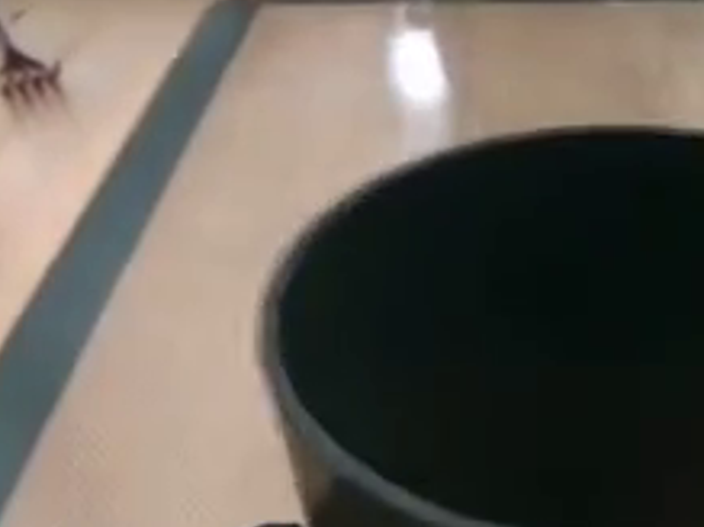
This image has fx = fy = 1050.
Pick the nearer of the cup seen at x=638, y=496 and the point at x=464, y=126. the cup seen at x=638, y=496
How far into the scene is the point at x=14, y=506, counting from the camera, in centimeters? about 27.9 centimeters
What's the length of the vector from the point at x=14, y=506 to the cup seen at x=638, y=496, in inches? about 7.4 inches
